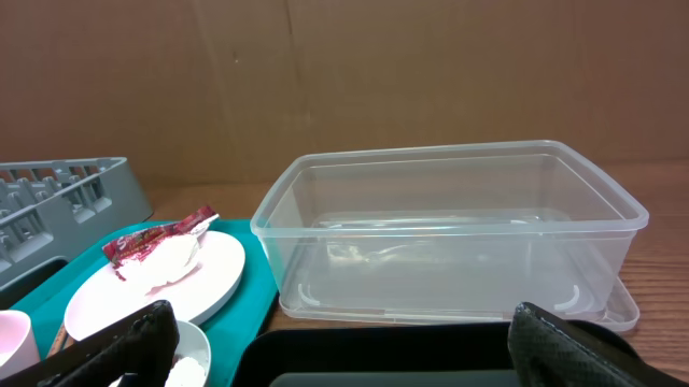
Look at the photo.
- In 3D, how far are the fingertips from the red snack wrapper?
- Around 0.421 meters
